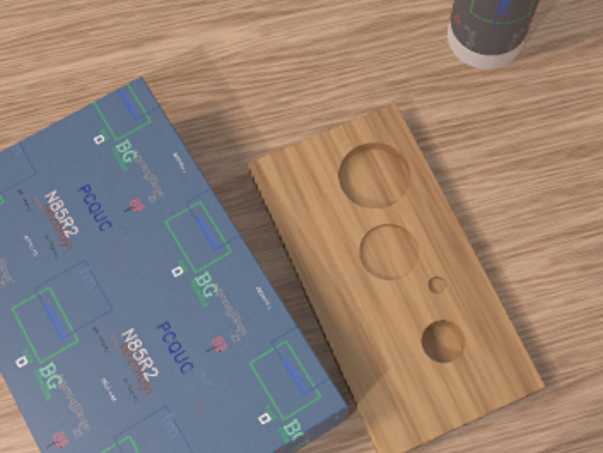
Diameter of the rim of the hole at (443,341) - 24 mm
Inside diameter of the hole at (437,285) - 10 mm
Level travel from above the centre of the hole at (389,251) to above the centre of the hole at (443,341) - 59 mm
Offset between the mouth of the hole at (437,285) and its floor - 4 mm
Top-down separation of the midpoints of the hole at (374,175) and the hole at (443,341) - 105 mm
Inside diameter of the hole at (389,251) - 34 mm
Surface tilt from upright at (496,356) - 90°
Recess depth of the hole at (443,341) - 14 mm
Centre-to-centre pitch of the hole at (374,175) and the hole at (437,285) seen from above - 75 mm
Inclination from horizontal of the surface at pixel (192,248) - 0°
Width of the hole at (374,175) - 42 mm
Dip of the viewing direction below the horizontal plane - 69°
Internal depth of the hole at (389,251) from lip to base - 4 mm
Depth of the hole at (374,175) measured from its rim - 10 mm
